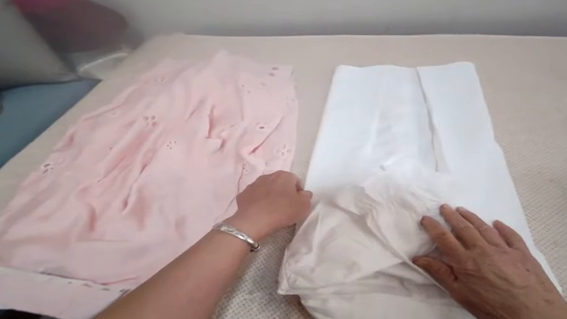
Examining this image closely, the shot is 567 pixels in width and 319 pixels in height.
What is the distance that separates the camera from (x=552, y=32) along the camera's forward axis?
629 mm

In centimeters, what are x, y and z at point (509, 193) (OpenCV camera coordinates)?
(29.7, 5.9, 38.2)

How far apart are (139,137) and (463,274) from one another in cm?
51.2

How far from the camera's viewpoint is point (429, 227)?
14.01 inches

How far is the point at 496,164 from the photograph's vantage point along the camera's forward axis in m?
0.406

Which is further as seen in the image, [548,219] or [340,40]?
[340,40]

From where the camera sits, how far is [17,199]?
47.4cm

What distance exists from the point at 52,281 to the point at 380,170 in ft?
1.471

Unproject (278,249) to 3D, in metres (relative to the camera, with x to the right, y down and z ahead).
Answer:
(-0.006, 0.154, 0.387)

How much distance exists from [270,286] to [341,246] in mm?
106

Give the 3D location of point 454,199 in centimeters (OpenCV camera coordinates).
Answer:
(22.9, 7.0, 39.1)

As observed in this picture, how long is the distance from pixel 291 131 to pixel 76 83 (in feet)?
1.842

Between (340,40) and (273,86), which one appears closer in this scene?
(273,86)

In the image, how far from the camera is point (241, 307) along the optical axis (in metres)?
0.346

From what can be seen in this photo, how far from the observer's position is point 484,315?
276mm

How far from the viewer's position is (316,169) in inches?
17.87

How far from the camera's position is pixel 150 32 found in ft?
2.636

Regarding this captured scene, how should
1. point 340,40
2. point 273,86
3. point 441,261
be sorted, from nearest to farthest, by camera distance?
1. point 441,261
2. point 273,86
3. point 340,40

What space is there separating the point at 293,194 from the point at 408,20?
656 mm

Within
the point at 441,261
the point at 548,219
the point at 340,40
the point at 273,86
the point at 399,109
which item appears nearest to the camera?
the point at 441,261

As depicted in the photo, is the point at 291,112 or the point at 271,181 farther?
the point at 291,112

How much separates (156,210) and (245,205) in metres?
0.173

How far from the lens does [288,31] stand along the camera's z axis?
76.2 centimetres
